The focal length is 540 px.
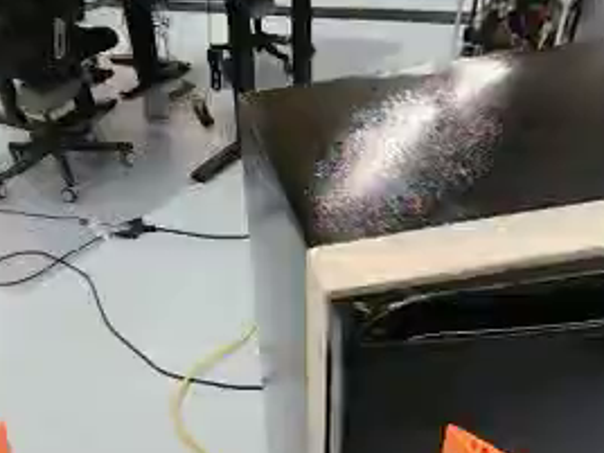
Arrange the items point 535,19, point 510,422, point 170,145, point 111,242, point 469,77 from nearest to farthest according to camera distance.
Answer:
point 510,422
point 469,77
point 111,242
point 170,145
point 535,19

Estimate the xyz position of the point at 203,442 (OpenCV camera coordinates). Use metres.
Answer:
(-0.214, 0.477, 1.112)

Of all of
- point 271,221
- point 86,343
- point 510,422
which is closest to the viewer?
point 510,422

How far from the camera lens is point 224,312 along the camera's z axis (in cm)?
149.5

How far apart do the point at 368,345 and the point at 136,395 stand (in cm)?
107.6

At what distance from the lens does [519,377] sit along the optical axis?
1.158 feet

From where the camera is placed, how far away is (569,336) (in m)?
0.342

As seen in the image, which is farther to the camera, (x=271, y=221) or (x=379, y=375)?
(x=271, y=221)

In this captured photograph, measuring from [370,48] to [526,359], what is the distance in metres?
3.605

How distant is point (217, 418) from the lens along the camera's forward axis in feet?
3.846

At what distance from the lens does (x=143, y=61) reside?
126.49 inches

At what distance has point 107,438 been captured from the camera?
3.687 feet

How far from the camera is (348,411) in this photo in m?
0.341

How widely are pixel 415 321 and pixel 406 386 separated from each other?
0.155ft

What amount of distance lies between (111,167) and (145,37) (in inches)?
44.45

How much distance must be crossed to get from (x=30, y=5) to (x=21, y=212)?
0.782 meters

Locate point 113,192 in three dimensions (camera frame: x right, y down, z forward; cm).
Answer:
(-76.5, -13.5, 216.2)

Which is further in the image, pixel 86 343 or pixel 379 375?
pixel 86 343

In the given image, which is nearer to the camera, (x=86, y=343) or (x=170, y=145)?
(x=86, y=343)

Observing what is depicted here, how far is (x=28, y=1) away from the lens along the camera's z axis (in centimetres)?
166.0

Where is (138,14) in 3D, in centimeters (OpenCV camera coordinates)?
(-91.2, -114.7, 311.8)

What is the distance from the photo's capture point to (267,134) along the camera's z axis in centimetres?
53.5

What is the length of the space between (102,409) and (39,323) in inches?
17.38
